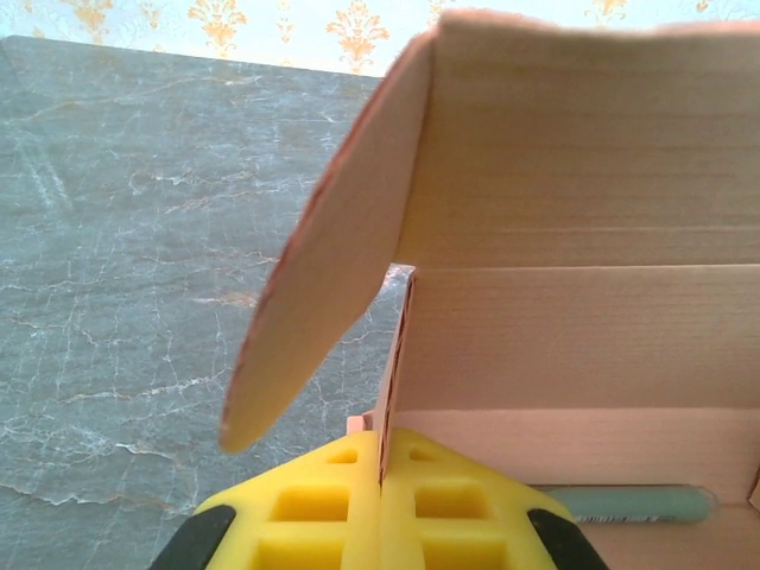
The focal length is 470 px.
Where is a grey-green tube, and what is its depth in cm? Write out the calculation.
Position in the image: (647, 504)
Edges: (628, 486), (628, 521)
Apparent span = 521 - 486 = 35 px
Physical span ~ 1.1 cm
Depth = focal length * physical span / apparent span = 470 * 1.1 / 35 = 14.8 cm
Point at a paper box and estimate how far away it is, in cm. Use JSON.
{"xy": [563, 177], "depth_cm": 7.0}
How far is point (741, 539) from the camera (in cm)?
15.0
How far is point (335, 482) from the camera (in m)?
0.071
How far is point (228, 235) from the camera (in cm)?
27.3
